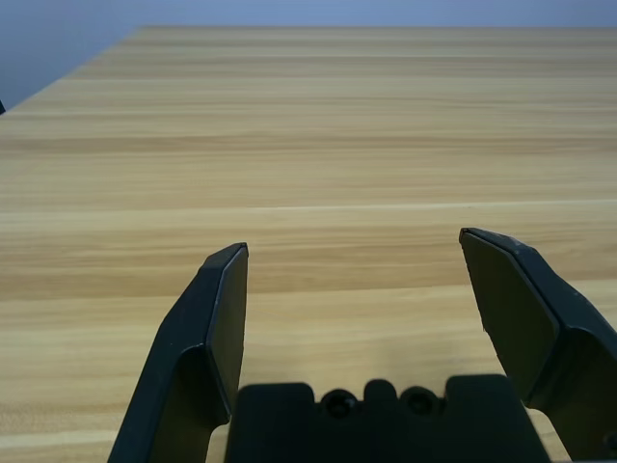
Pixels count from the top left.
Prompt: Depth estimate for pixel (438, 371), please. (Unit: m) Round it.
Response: Roughly 0.19 metres.

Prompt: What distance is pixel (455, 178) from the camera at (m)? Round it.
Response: 0.33 metres or so.

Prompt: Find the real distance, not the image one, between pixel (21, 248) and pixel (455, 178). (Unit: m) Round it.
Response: Looks like 0.33 metres.

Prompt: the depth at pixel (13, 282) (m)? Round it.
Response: Roughly 0.23 metres.

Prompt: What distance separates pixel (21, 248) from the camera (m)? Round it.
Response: That's 0.25 metres.

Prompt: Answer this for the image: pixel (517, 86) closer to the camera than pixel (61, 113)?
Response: no

